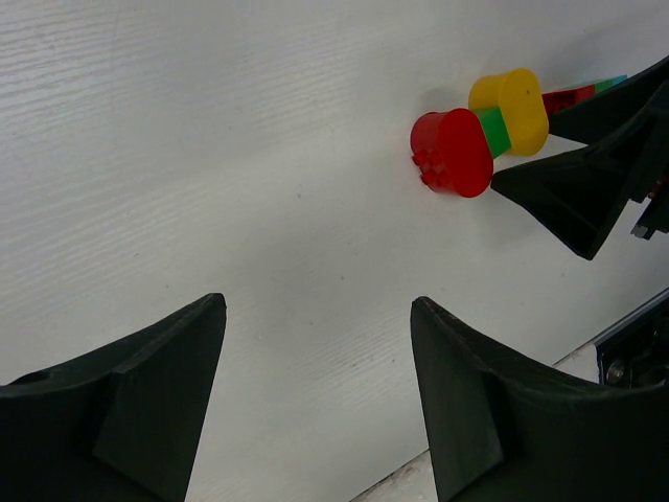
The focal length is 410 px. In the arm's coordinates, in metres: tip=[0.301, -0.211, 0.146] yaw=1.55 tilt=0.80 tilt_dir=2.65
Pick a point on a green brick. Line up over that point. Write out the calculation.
Green brick: pixel (491, 119)
Spot straight below the gripper: (239, 249)
Error right in the image ≈ 0.166 m
Error up in the image ≈ 0.085 m
Image right, in the arm's axes = (cos(yaw), sin(yaw)) = (cos(1.55), sin(1.55)) = (0.021, 1.000)
Image up, in the arm's axes = (-sin(yaw), cos(yaw)) = (-1.000, 0.021)
Move = error right × image right + error up × image up = 0.166 × (0.021, 1.000) + 0.085 × (-1.000, 0.021) = (-0.082, 0.168) m
Goal = tip + move = (0.301, -0.211) + (-0.082, 0.168) = (0.219, -0.043) m
Length of the move = √((-0.082)² + 0.168²) = 0.187 m
Already lined up (within 0.02 m)? 0.187 ≥ 0.02, so no
